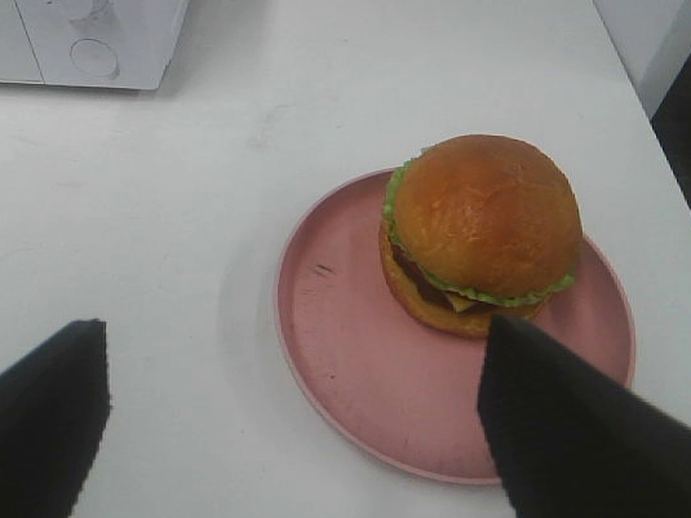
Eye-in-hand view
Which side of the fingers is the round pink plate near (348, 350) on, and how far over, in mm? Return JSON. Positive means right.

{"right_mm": 35}

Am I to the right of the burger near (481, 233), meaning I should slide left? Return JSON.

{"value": false}

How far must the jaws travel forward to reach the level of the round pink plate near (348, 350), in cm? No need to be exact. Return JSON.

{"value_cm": 22}

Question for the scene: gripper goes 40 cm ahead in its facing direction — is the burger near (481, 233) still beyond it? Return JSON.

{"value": false}

